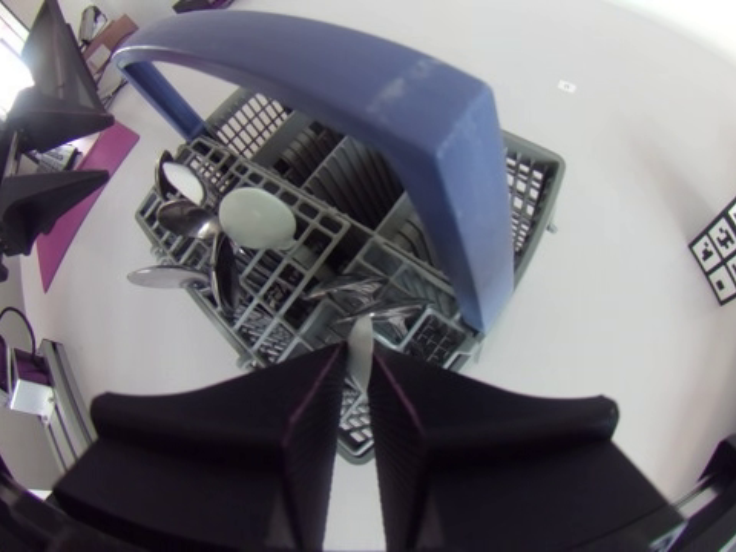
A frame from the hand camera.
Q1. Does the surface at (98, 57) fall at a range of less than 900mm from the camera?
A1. no

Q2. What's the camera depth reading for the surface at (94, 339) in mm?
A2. 348

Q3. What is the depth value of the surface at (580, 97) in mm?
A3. 266

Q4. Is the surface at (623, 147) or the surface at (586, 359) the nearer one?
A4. surface at (586, 359)

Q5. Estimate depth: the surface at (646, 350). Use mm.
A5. 184

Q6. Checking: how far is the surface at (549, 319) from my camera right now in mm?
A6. 216

